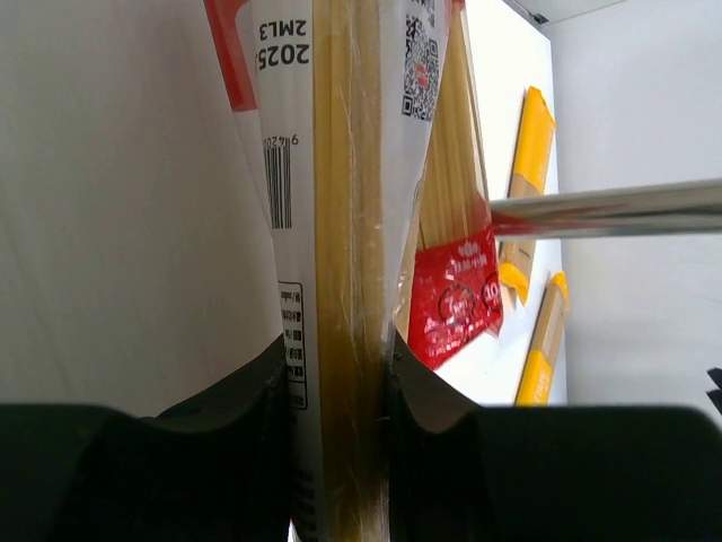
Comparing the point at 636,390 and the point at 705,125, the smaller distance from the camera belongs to the point at 705,125.
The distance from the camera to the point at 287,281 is 10.3 cm.
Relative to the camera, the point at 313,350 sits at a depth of 10.0 cm.
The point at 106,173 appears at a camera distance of 12.9 cm.
